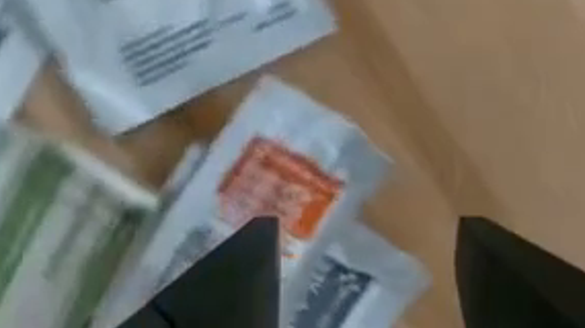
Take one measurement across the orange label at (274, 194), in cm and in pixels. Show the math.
Actual size ≈ 2.0 cm
Edge pixels: (231, 168), (319, 221)
Apparent size = √((319 - 231)² + (221 - 168)²) = 103 px
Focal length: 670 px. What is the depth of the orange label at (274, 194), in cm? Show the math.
Distance = focal length · actual size / apparent size = 670 · 2.0 / 103 = 13.0 cm
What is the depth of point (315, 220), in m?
0.132
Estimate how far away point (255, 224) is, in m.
0.101
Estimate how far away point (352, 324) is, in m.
0.136
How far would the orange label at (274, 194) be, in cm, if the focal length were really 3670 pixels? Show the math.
Distance = focal length · actual size / apparent size = 3670 · 2.0 / 103 = 71.3 cm
